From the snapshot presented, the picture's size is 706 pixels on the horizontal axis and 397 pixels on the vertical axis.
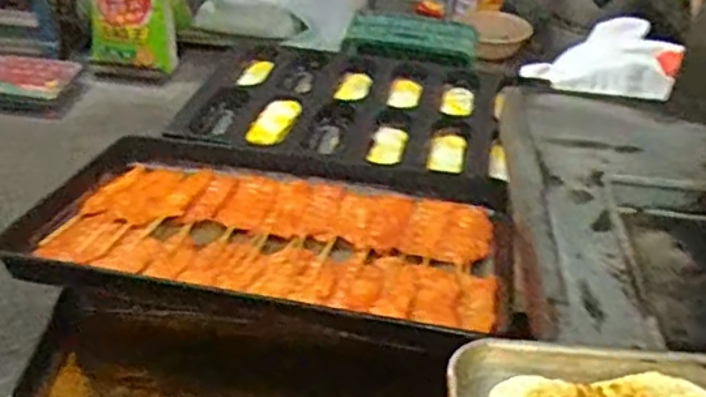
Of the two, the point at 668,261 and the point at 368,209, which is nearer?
the point at 668,261

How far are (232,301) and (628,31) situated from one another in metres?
1.186

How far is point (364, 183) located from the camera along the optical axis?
1181 millimetres

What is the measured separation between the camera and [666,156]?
0.912 m

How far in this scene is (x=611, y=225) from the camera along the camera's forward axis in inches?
31.20

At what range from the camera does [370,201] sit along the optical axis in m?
1.135

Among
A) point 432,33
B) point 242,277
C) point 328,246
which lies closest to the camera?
point 242,277

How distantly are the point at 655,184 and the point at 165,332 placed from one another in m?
0.576

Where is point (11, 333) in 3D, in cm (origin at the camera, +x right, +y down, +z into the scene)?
(-85.8, 33.9, 182.1)

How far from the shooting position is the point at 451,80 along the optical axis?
149.6 cm

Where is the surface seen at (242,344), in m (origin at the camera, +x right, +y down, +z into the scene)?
(-0.126, 0.166, 0.856)

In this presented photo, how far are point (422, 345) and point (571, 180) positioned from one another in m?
0.240

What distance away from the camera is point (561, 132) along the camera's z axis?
967 mm

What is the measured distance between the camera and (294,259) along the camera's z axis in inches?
38.35

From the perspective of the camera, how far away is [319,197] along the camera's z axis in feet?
3.736

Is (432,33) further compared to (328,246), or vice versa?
(432,33)

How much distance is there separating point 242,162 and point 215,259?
0.271 meters

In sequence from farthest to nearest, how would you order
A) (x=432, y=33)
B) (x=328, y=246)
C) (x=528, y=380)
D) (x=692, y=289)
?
(x=432, y=33) > (x=328, y=246) > (x=692, y=289) > (x=528, y=380)

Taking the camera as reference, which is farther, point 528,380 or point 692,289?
point 692,289

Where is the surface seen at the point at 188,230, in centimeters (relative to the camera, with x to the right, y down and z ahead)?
(-22.4, 4.4, 102.2)

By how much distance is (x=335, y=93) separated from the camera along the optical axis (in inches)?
57.95

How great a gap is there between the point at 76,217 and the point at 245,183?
0.849ft

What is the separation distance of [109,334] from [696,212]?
0.688 m
